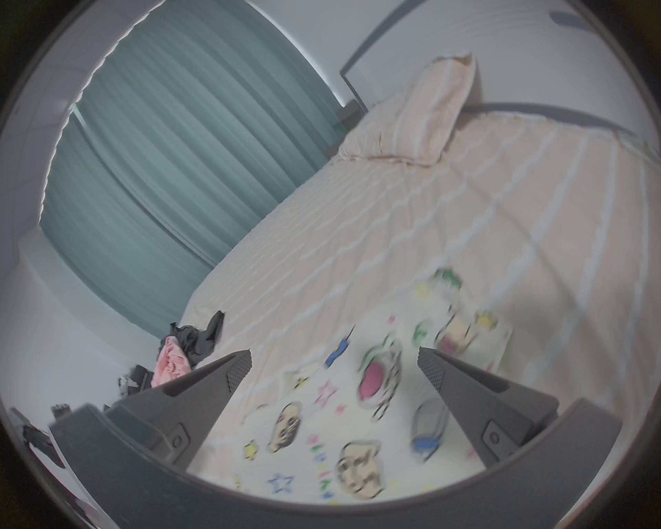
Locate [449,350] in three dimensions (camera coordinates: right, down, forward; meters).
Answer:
(0.087, 0.062, 0.108)

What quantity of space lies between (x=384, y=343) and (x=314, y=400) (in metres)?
0.083

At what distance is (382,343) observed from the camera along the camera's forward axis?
0.139m

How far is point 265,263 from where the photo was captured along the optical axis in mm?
556

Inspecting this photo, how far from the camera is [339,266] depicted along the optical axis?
1.015ft

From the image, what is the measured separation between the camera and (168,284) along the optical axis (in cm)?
143.8

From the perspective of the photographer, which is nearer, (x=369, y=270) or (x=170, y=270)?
(x=369, y=270)

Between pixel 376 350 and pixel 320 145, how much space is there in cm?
156.6

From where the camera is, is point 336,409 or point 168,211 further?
point 168,211

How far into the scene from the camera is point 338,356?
0.157m

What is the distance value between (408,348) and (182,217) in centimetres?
176.4

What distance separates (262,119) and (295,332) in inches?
59.00

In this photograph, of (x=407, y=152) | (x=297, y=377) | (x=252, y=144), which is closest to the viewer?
(x=297, y=377)

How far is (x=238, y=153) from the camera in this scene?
1.128 m

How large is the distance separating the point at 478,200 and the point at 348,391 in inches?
11.50

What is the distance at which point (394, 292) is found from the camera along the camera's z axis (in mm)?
211

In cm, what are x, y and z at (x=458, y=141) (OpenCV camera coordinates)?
(31.7, -30.6, 32.4)

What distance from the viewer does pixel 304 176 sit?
4.512 ft

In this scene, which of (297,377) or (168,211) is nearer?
(297,377)

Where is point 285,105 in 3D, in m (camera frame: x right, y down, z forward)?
(-0.343, -1.219, 1.059)

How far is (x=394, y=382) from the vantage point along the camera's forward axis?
0.115 m

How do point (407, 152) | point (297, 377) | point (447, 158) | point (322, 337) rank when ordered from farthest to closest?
point (407, 152) > point (447, 158) > point (322, 337) > point (297, 377)

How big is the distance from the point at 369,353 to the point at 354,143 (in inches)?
32.10
